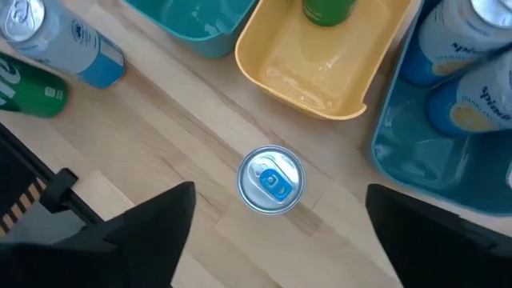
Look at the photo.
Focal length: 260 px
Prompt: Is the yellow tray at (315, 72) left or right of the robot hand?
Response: right

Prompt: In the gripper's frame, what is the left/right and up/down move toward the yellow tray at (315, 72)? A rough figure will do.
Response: right by 6 centimeters; up by 3 centimeters

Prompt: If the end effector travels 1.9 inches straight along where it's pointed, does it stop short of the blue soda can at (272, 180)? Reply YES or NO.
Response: YES

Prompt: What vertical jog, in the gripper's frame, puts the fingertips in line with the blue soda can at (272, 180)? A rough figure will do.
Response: down by 3 centimeters

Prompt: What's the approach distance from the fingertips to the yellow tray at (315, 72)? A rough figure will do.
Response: 24 centimeters

